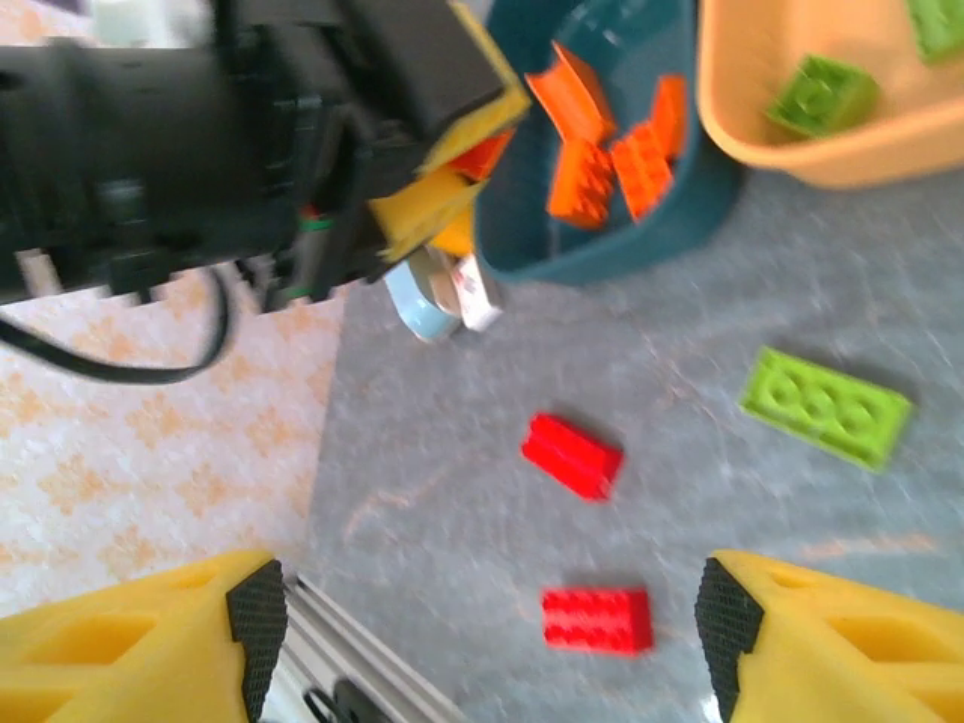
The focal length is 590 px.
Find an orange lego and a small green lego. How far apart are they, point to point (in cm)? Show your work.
Orange lego: at (570, 94), depth ≈ 39.6 cm
Small green lego: at (845, 414), depth ≈ 24.9 cm
Difference across the image ≈ 22.4 cm
Depth difference = 39.6 − 24.9 = 14.7 cm
Distance = √(difference across the image² + depth difference²) = √(22.4² + 14.7²) = 26.8 cm
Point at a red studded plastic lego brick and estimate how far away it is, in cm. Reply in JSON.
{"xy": [591, 621], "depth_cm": 32.2}
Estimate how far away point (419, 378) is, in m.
0.528
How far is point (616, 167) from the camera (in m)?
0.371
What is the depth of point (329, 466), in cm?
63.9
